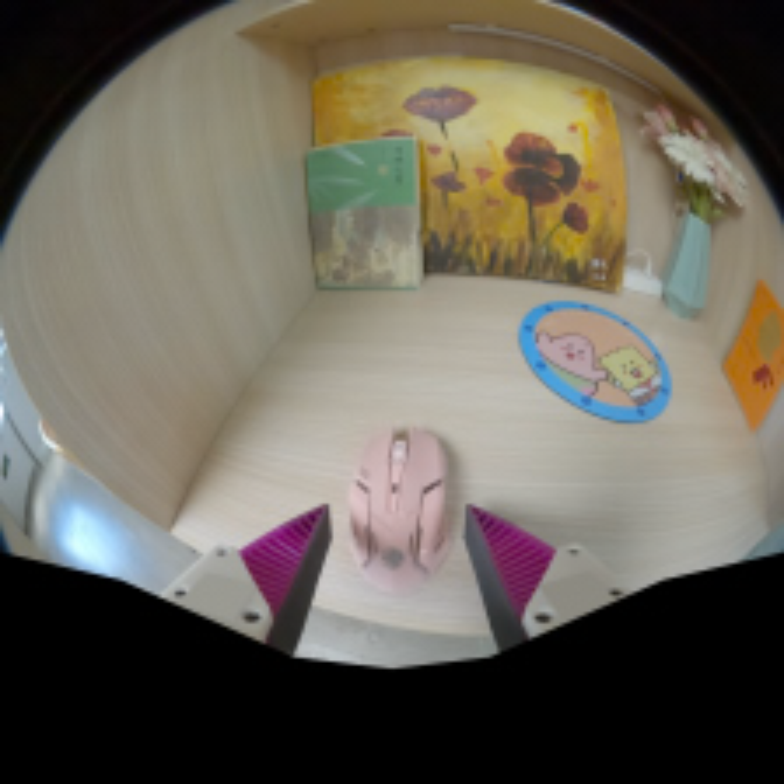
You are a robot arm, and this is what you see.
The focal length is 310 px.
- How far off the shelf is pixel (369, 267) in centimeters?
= 3.4
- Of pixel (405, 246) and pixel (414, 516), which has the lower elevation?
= pixel (414, 516)
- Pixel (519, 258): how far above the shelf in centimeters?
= 3.9
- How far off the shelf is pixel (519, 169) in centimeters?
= 17.9
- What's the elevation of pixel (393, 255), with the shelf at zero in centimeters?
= 5.2
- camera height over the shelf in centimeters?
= 21.6
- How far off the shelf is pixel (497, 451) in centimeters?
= 0.0
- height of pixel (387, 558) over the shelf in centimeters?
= 3.1
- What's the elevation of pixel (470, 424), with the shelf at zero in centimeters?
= 0.0
